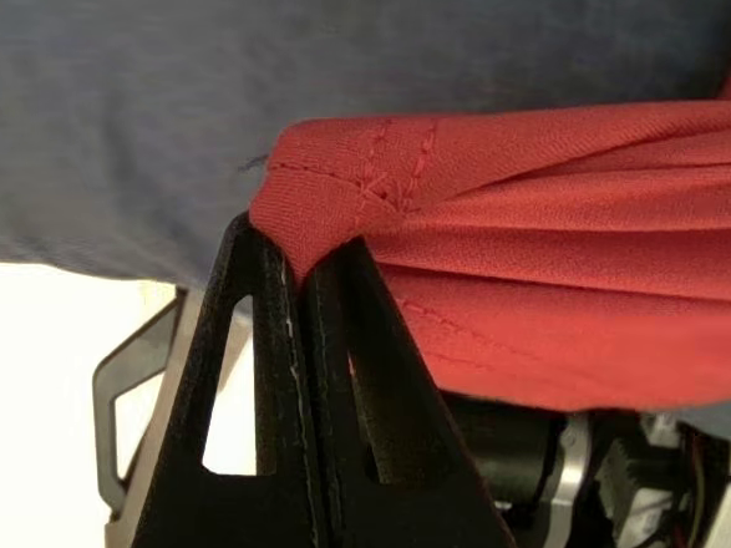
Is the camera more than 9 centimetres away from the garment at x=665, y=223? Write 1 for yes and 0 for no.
1
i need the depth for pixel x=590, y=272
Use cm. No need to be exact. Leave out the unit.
15
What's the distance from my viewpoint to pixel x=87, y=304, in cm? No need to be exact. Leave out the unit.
81
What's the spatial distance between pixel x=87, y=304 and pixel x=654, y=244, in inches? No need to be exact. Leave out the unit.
29
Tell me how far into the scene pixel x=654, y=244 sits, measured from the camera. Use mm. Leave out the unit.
147
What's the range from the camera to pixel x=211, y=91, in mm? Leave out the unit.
155
